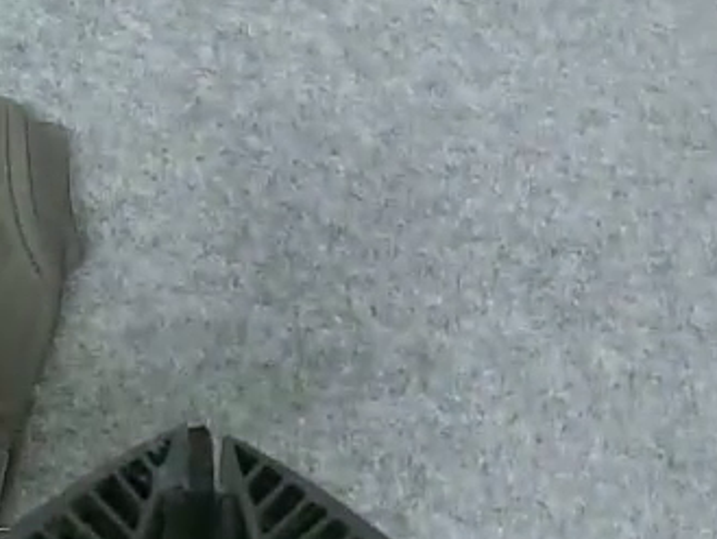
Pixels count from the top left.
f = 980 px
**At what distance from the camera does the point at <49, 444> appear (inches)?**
13.3 inches

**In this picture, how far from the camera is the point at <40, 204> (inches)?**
14.2 inches

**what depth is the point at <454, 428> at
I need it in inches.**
16.7 inches

